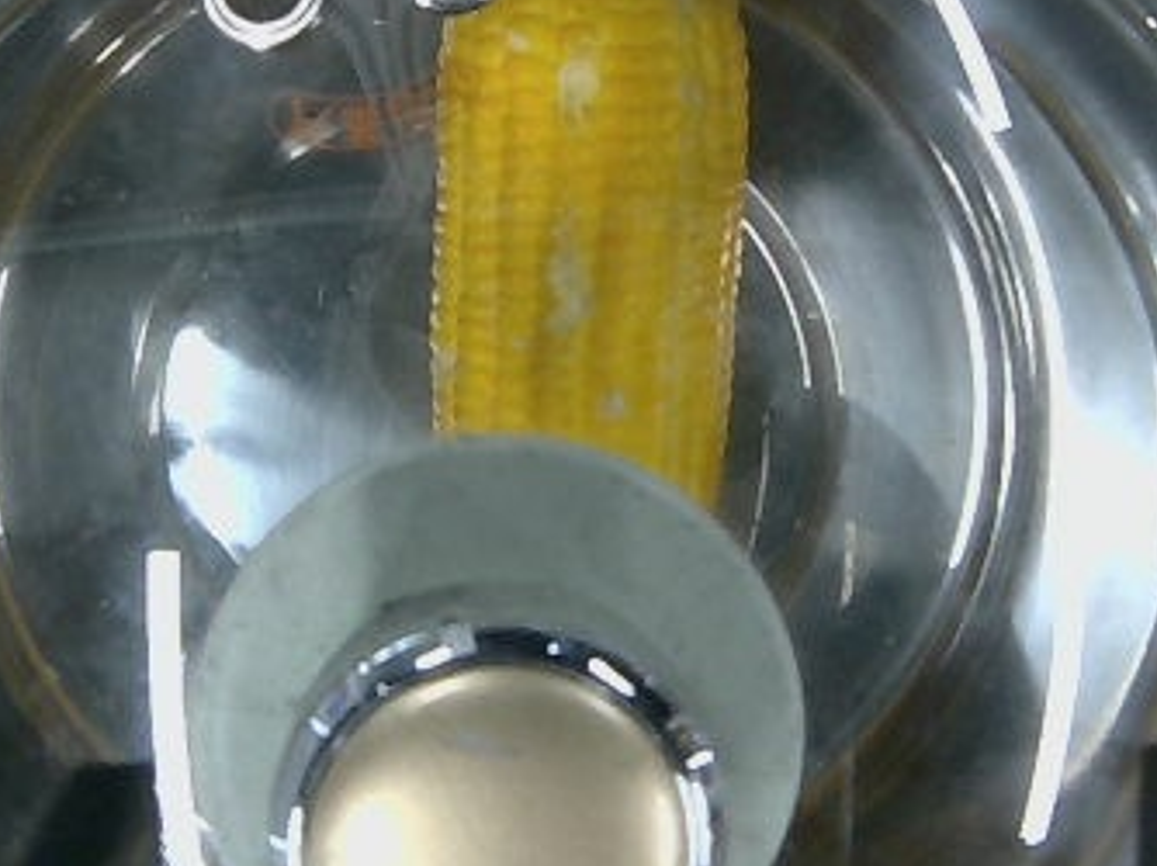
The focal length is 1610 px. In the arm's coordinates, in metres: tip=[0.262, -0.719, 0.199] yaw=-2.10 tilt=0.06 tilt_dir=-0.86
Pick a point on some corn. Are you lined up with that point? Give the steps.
Corn: pixel (594, 102)
Going straight down, the gripper lands at: (638, 787)
Gap right in the picture ≈ 0.002 m
Gap up in the picture ≈ 0.070 m
Picture right, in the arm's axes = (cos(yaw), sin(yaw)) = (cos(-2.10), sin(-2.10)) = (-0.505, -0.863)
Picture up, in the arm's axes = (-sin(yaw), cos(yaw)) = (0.863, -0.505)
Move = gap right × picture right + gap up × picture up = 0.002 × (-0.505, -0.863) + 0.070 × (0.863, -0.505) = (0.059, -0.037) m
New position = tip + move = (0.262, -0.719) + (0.059, -0.037) = (0.321, -0.756) m
Distance to move = √(0.059² + (-0.037)²) = 0.070 m
Lined up (within 0.02 m)? 0.070 ≥ 0.02, so no
